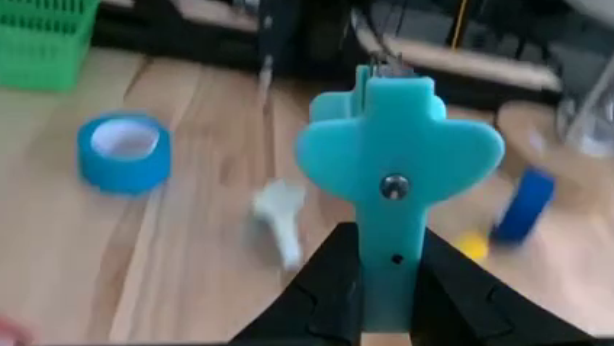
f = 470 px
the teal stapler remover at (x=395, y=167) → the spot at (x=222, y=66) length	17.6 inches
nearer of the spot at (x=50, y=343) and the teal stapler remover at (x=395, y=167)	the teal stapler remover at (x=395, y=167)
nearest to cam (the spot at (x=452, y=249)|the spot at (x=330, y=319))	the spot at (x=330, y=319)
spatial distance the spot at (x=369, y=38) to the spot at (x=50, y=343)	16.4 inches
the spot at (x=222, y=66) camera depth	19.6 inches
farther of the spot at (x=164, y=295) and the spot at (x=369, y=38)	the spot at (x=369, y=38)
